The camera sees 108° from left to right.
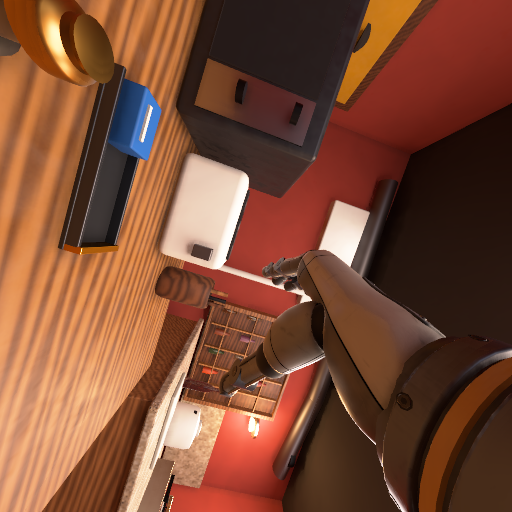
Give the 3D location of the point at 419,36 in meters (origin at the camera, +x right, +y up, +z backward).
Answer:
(1.066, 1.431, -1.195)

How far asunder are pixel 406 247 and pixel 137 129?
235.8cm

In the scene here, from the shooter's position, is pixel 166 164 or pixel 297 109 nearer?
pixel 297 109

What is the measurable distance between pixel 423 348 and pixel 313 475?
10.932 feet

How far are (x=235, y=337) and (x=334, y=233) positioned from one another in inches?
67.09

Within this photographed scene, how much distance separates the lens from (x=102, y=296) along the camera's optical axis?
41.2 centimetres

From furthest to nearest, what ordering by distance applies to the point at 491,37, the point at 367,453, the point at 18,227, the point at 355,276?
the point at 367,453 → the point at 491,37 → the point at 18,227 → the point at 355,276

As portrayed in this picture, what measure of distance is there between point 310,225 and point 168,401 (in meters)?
2.06

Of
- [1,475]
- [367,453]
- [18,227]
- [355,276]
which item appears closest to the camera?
[355,276]

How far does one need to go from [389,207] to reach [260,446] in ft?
11.34

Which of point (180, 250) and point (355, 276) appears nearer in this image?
point (355, 276)

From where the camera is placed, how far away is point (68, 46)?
140 mm

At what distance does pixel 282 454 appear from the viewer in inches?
92.48

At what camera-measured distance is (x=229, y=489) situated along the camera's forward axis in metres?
2.48

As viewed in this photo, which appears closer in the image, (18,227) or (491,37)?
(18,227)

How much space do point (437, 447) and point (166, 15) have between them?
60.8 centimetres

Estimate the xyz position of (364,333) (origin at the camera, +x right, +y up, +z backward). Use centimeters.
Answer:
(4.0, -2.9, -6.8)

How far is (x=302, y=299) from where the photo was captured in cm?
219.2

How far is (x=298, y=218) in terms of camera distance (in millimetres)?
2212

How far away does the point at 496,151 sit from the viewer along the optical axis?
138.7 centimetres

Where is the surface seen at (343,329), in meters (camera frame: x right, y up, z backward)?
(0.035, -0.030, -0.074)

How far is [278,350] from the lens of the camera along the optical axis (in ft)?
0.33

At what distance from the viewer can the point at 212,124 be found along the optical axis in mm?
464
